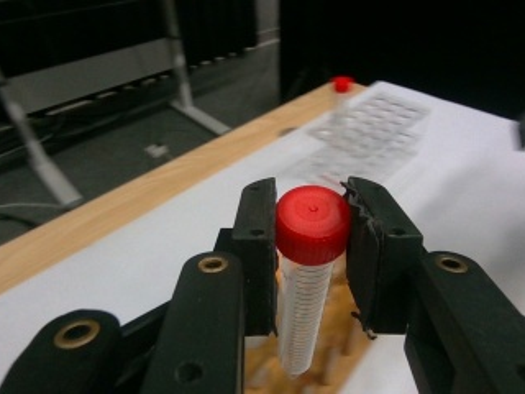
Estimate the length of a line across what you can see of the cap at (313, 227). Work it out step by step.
Real size ≈ 2.2 cm
Endpoints: (313, 186), (313, 265)
Size in pixels = 265 - 186 = 79 px
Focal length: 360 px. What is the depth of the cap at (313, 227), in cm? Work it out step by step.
Depth = focal length × real size / size in pixels = 360 × 2.2 / 79 = 10.0 cm
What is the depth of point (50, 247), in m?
0.409
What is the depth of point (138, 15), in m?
1.813
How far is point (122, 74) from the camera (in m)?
1.674
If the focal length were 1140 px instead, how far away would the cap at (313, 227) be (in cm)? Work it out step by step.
Depth = focal length × real size / size in pixels = 1140 × 2.2 / 79 = 31.7 cm
